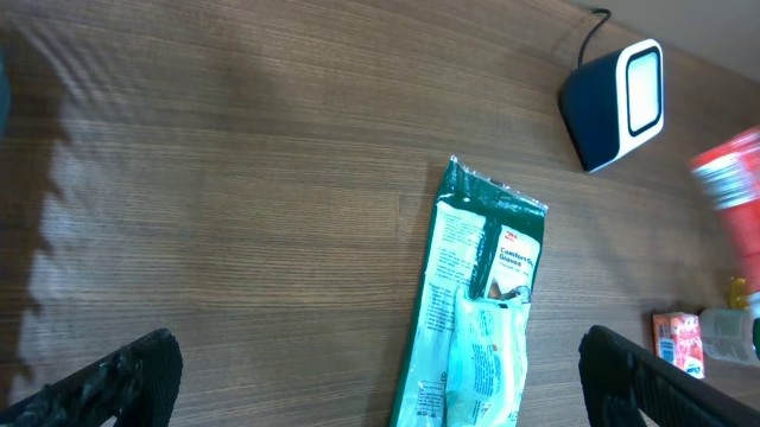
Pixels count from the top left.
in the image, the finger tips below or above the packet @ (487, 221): Below.
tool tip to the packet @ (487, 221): 295 millimetres.
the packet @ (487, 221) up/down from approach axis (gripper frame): Down by 97 millimetres.
